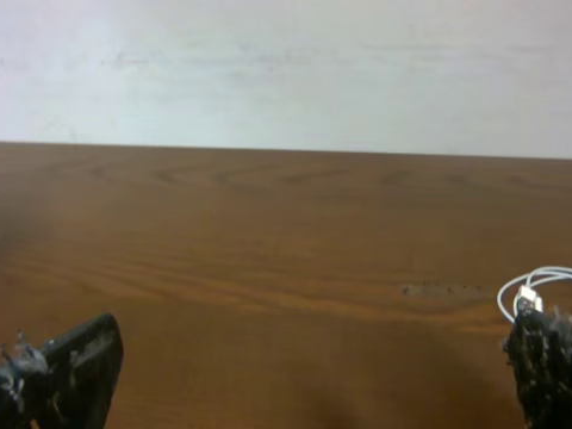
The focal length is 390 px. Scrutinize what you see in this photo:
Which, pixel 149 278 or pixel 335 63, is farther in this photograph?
pixel 335 63

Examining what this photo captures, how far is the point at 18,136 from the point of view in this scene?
746mm

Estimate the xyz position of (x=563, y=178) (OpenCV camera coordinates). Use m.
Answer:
(0.372, -0.049, 0.496)

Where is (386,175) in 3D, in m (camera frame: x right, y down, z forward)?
(0.141, -0.054, 0.534)

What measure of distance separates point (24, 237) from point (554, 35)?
69.7cm

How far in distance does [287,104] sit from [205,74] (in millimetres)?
135

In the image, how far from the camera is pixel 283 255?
40.1 centimetres

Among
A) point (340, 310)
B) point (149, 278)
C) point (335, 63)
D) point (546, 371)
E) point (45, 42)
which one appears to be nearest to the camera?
point (546, 371)

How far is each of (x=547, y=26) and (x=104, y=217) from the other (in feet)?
1.996

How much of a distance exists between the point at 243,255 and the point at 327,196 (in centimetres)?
15.0

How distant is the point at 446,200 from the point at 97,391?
453mm

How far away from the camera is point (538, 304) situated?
30.9cm

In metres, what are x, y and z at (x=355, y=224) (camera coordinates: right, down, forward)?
(0.080, 0.011, 0.439)

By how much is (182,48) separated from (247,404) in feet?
1.694

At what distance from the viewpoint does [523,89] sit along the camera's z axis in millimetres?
510

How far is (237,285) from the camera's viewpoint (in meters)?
0.368

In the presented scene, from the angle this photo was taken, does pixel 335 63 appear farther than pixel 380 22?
Yes

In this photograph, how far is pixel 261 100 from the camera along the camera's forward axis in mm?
603

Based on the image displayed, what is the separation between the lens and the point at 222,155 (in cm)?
63.5

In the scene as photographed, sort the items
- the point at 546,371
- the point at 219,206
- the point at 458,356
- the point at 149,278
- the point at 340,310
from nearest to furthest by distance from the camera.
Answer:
the point at 546,371 < the point at 458,356 < the point at 340,310 < the point at 149,278 < the point at 219,206

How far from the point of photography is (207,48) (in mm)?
581

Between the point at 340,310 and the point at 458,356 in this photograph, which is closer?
the point at 458,356

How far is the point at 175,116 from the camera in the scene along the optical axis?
65.0 cm
